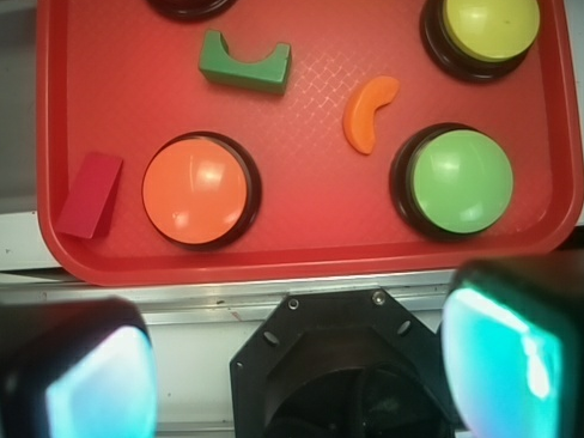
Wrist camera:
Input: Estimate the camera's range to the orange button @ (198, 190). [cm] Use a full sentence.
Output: The distance from the camera to the orange button @ (198, 190) is 26.3cm.
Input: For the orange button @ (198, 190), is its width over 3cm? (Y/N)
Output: Y.
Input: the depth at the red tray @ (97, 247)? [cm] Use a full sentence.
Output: From the viewpoint of this photo, the red tray @ (97, 247) is 29.2cm away.
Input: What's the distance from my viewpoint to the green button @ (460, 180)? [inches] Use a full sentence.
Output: Measured from the camera, the green button @ (460, 180) is 10.3in away.
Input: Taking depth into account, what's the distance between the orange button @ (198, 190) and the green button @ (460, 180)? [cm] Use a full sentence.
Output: The distance from the orange button @ (198, 190) to the green button @ (460, 180) is 17.5cm.
